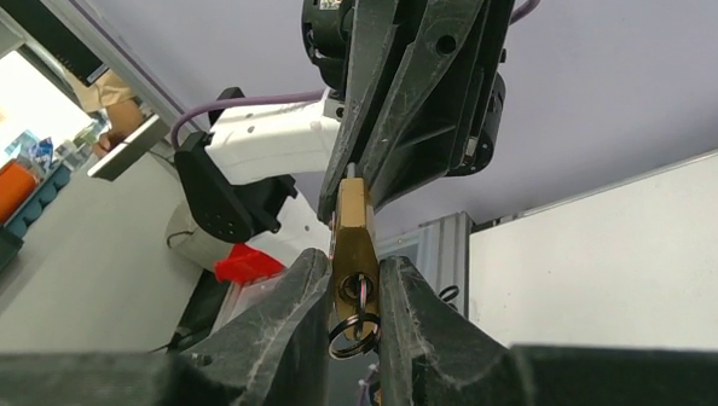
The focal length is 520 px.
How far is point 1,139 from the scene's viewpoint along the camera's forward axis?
2.56 metres

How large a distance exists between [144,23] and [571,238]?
669mm

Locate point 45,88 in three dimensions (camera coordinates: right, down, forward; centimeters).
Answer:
(-172.2, -62.9, 285.2)

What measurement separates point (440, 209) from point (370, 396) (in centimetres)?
32.8

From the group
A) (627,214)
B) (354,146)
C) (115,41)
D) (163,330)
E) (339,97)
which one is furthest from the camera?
(163,330)

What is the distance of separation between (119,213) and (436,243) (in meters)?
2.21

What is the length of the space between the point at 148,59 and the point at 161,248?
217.8 cm

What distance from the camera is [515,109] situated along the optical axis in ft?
2.38

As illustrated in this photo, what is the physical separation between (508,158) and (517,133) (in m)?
0.05

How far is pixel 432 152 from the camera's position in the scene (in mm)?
247

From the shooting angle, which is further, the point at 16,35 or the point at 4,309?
the point at 16,35

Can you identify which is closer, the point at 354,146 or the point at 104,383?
the point at 104,383

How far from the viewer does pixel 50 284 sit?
222.7 cm

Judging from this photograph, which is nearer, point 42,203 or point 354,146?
point 354,146

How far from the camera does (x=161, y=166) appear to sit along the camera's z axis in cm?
294.9

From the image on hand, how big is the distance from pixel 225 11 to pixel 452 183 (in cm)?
42.8

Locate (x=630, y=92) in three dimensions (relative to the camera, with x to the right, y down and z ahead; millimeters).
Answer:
(360, -147, 678)

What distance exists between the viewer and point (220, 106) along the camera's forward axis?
471 mm

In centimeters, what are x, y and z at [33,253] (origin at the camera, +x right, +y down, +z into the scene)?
(-138.2, 21.2, 222.2)

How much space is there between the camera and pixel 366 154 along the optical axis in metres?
0.20

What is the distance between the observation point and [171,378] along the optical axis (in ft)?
0.11

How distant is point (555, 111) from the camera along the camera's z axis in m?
0.72

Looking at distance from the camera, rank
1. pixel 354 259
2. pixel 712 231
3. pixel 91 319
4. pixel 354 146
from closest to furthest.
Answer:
pixel 354 259, pixel 354 146, pixel 712 231, pixel 91 319
